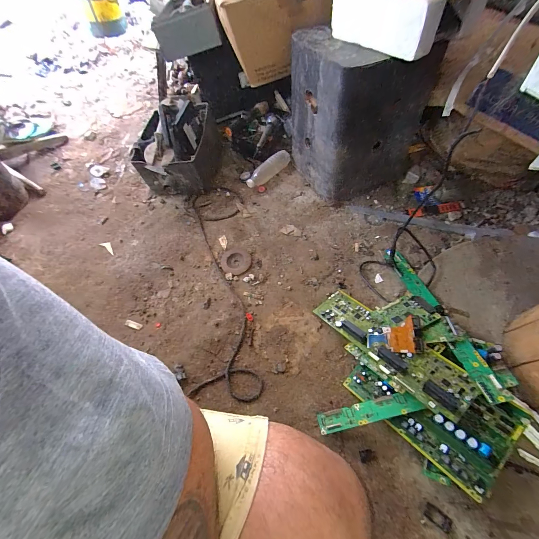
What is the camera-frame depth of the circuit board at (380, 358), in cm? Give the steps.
Opposite edges: (337, 290), (476, 399)
Real size parallel to the image plane ≈ 41.3 cm
Size in the image = √((476 − 337)² + (399 − 290)²) = 177 px
Focal length ≈ 270 px
Distance from the camera = focal length × real size / size in the image = 270 × 41.3 / 177 = 63.0 cm
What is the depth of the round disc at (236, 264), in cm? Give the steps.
Opposite edges: (220, 262), (252, 262)
Real size parallel to the image plane ≈ 10.1 cm
Size in the image = 252 − 220 = 32 px
Distance from the camera = focal length × real size / size in the image = 270 × 10.1 / 32 = 85.2 cm
